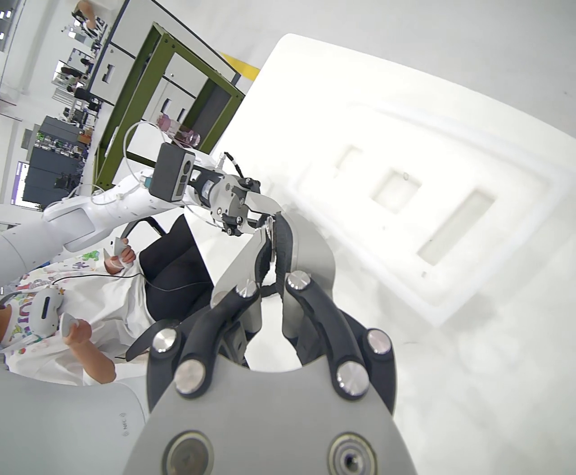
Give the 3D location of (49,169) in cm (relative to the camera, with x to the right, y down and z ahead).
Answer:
(-441.4, -121.1, 398.3)

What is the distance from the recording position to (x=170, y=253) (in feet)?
2.713

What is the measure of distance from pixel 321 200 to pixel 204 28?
3515 millimetres

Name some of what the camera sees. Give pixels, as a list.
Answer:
- key (270,229)

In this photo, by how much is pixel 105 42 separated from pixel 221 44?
1295mm

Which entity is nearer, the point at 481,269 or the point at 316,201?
the point at 481,269

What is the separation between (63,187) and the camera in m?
4.215

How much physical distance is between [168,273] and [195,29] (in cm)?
360.2

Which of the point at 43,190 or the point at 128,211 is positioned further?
the point at 43,190

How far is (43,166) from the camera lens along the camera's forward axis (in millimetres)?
3897

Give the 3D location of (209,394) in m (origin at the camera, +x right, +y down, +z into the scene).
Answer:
(-0.017, 0.043, 0.055)

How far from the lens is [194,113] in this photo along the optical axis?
119.7 cm

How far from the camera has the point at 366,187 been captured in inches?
12.06

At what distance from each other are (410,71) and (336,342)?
1.360 feet

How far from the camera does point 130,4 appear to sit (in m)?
1.175

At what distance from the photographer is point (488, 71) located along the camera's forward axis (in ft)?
2.299

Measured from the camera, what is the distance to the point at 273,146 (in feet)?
1.587

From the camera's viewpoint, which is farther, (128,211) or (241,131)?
(241,131)
